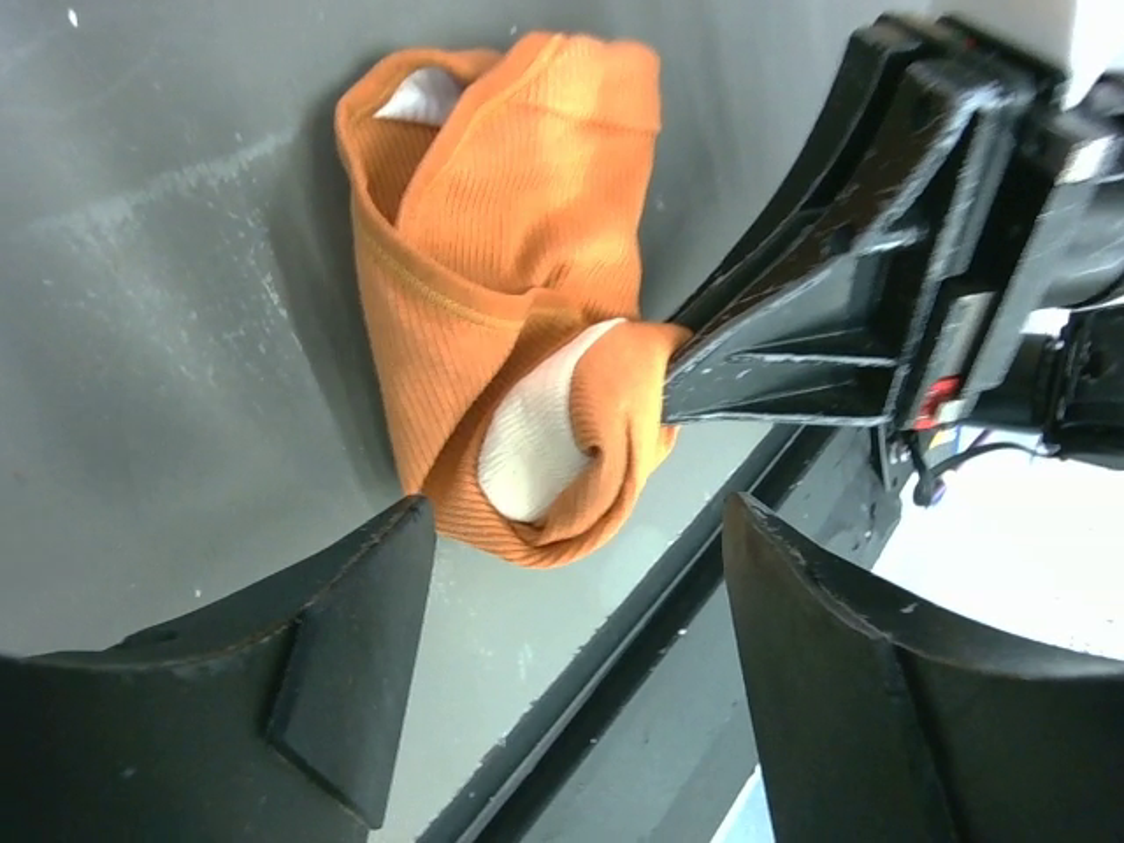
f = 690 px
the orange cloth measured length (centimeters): 13.0
